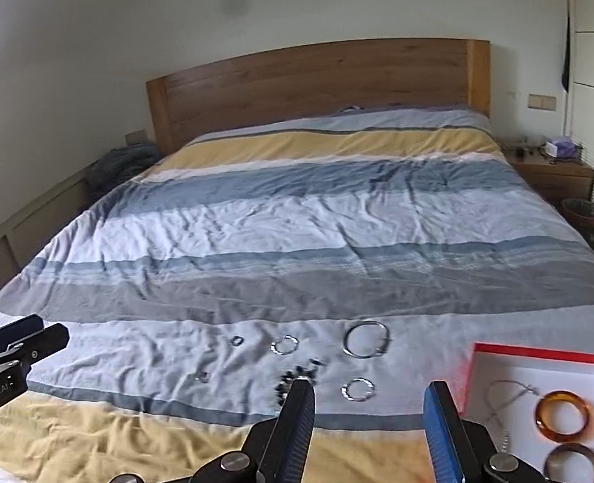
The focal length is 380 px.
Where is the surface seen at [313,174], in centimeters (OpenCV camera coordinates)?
(5.2, -23.2, 129.9)

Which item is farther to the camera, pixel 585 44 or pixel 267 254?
pixel 585 44

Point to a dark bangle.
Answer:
(571, 462)

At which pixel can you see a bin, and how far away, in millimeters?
[583,212], 1380 millimeters

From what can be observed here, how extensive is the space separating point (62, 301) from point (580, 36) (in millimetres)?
2388

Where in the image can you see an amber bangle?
(566,416)

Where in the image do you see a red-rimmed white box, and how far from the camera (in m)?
(544, 352), 0.393 m

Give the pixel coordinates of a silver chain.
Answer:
[507, 398]

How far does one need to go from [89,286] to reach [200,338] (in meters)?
0.452

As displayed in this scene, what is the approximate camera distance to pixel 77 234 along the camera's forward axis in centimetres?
119.0

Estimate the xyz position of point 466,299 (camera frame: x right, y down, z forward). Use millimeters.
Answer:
(277, 92, 568)

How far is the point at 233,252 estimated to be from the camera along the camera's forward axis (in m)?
0.877

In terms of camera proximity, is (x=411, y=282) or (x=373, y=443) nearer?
(x=373, y=443)

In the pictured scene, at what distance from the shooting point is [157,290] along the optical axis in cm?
77.2

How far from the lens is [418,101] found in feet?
5.724

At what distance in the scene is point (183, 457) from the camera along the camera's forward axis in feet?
1.322

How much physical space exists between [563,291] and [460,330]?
0.769ft

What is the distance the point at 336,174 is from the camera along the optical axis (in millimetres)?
1268

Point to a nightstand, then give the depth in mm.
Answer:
[550,175], 1462 mm

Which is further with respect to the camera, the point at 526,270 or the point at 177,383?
the point at 526,270

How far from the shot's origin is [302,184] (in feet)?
3.982

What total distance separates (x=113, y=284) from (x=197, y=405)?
49.4cm

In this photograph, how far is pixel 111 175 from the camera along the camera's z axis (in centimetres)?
196.4
